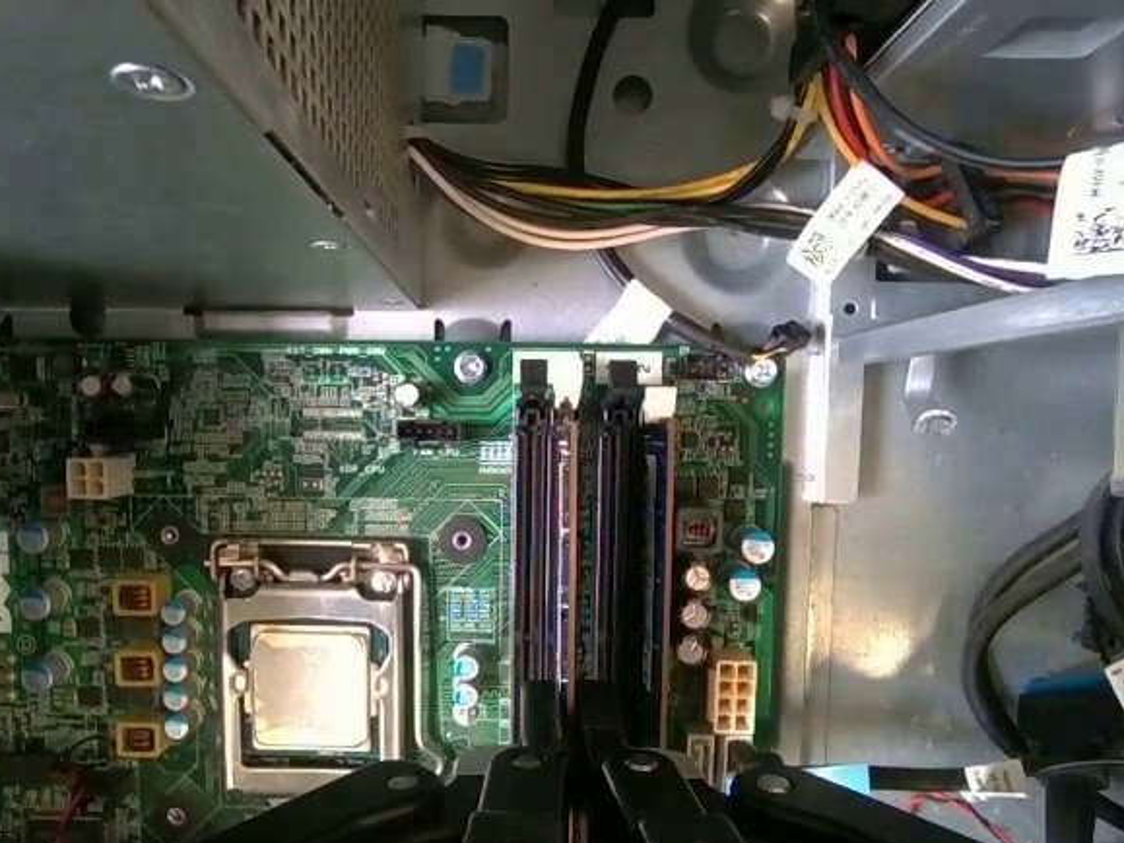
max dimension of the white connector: 2.1cm.
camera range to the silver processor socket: 19.4cm.
